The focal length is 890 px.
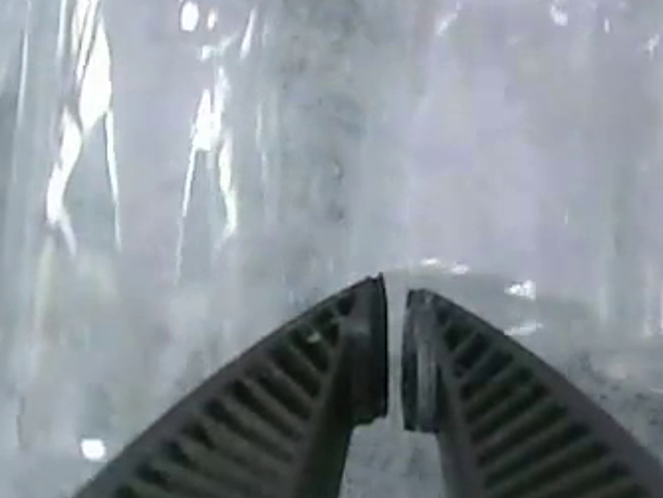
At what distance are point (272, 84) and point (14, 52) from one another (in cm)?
4.7

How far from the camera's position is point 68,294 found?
16.0 cm

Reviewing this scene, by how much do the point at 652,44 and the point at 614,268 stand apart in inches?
1.94

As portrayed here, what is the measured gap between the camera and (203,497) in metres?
0.094

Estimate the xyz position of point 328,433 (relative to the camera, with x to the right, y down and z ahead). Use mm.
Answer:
(0, 21, 108)

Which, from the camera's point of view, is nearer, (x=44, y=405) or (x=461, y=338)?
(x=461, y=338)

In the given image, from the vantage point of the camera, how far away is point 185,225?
0.164 m

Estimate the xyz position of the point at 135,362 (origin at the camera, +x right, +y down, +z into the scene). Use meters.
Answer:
(-0.032, 0.018, 0.157)

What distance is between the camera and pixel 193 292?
160 mm

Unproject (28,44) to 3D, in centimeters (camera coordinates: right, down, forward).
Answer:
(-5.6, -3.8, 17.4)

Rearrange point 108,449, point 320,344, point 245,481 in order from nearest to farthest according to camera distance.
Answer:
1. point 245,481
2. point 320,344
3. point 108,449

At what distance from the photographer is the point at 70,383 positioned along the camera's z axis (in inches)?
6.15

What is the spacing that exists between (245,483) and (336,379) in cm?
2.0

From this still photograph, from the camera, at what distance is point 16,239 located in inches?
6.43

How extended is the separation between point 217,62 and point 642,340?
94 mm

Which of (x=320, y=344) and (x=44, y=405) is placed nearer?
(x=320, y=344)

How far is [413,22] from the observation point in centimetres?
17.5

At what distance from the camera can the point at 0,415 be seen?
15.5 cm

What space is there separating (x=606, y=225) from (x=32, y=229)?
4.03 inches

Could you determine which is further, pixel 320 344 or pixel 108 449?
pixel 108 449

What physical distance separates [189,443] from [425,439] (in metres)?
0.063

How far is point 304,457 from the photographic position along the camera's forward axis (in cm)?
9.9

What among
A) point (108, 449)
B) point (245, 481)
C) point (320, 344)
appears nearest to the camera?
point (245, 481)
